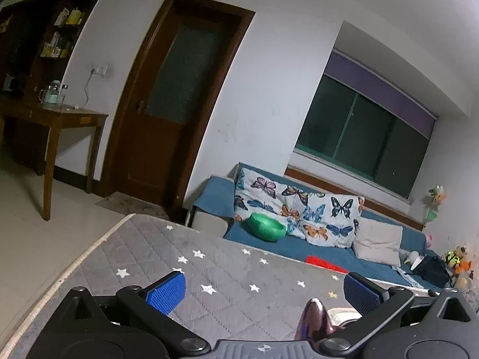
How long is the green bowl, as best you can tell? It's 0.9 feet long.
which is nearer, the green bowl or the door Closer: the green bowl
